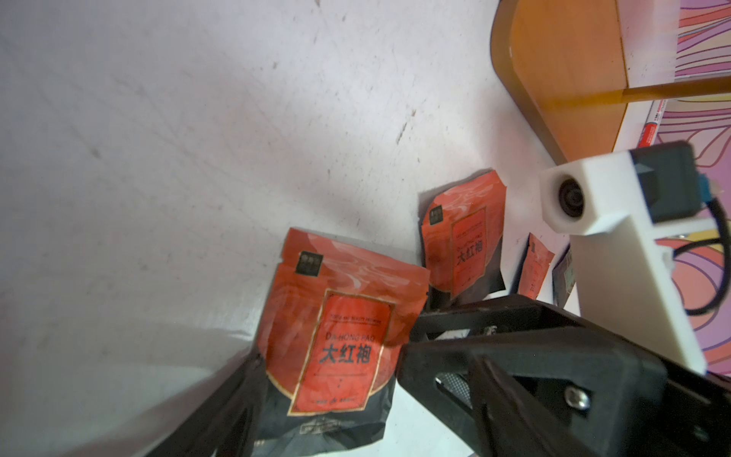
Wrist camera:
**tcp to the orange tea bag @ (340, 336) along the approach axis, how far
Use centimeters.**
The orange tea bag @ (340, 336) is 1.5 cm ahead.

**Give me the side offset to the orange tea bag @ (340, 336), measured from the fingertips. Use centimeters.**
1.1 cm left or so.

